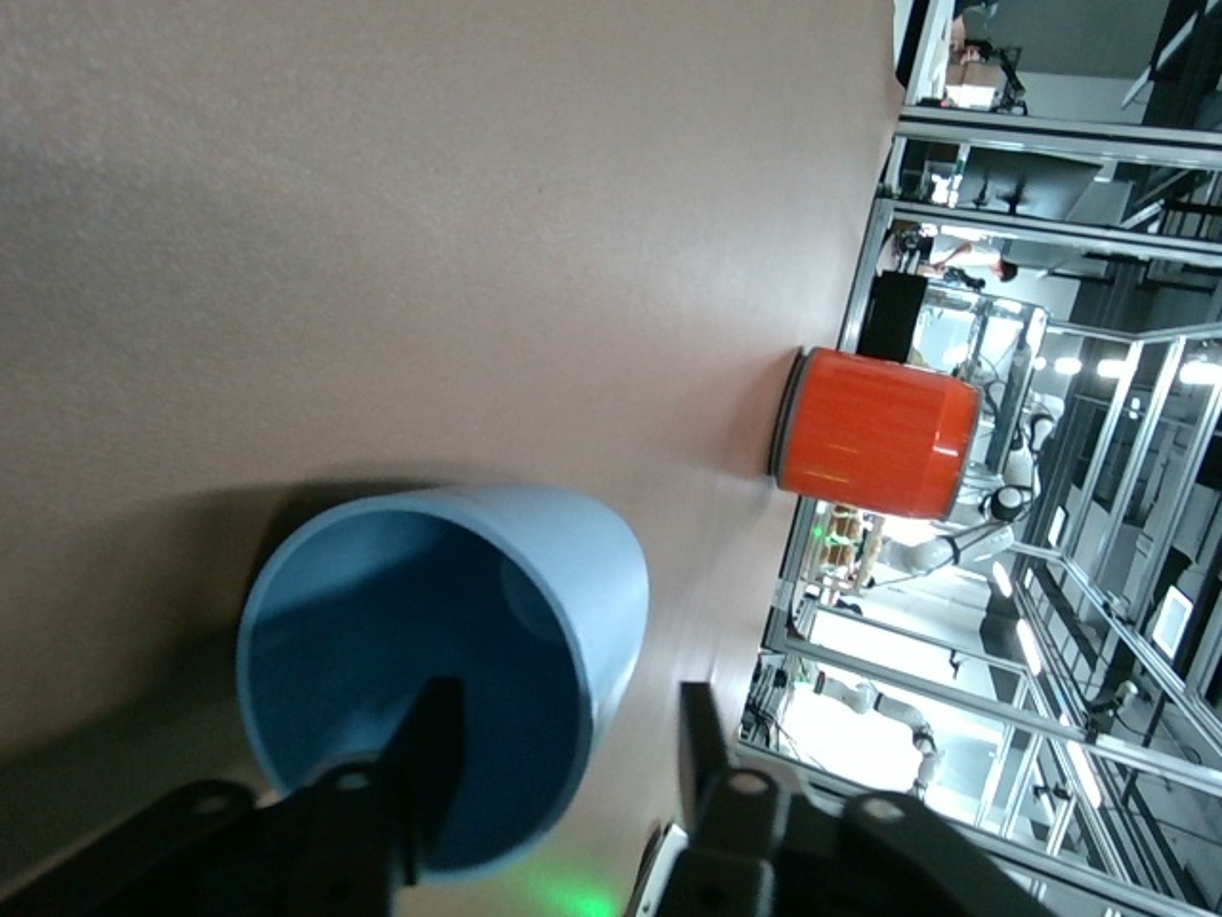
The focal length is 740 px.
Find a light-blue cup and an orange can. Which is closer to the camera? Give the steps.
Light-blue cup: pixel (510, 591), depth ≈ 21.9 cm
Orange can: pixel (875, 434), depth ≈ 82.5 cm
Depths: 21.9 < 82.5
Answer: light-blue cup
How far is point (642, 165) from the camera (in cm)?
29.3
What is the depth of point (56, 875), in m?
0.093
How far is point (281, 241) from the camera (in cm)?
13.8
